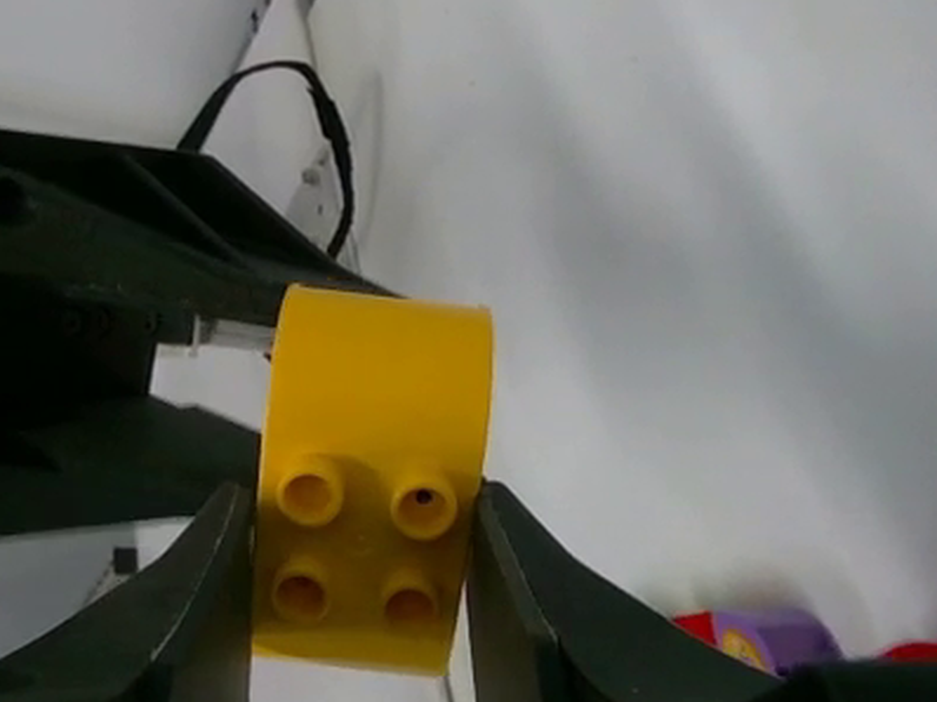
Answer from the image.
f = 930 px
Q: The yellow lego @ 377,413 width?
A: 3.0 cm
Q: Determine the length of the yellow lego @ 377,413.
A: 5.3 cm
